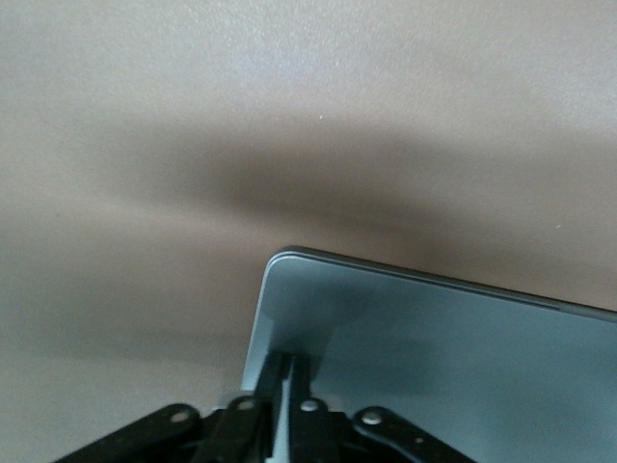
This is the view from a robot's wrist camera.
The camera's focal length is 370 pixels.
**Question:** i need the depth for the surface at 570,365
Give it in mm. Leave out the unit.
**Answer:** 170

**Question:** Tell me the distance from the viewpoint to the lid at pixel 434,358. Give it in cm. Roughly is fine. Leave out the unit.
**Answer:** 17

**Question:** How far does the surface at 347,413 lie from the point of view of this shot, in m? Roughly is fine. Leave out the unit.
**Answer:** 0.17

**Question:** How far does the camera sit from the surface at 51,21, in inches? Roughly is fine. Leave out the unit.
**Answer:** 5

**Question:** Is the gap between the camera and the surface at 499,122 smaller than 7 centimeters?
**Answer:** No.

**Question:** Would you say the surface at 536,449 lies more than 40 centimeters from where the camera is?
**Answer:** No.

